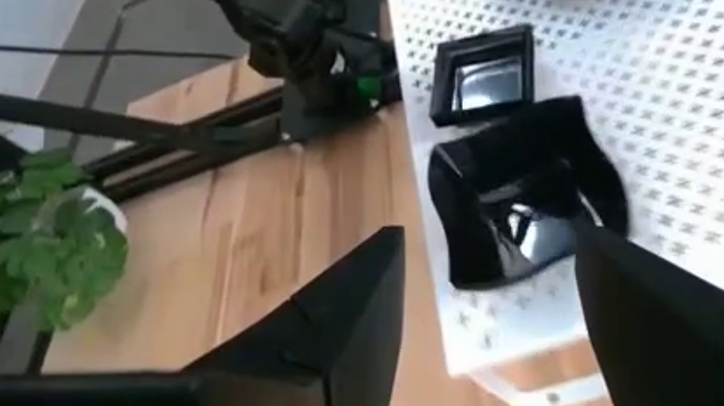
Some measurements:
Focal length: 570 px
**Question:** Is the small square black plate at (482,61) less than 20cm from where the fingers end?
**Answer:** No.

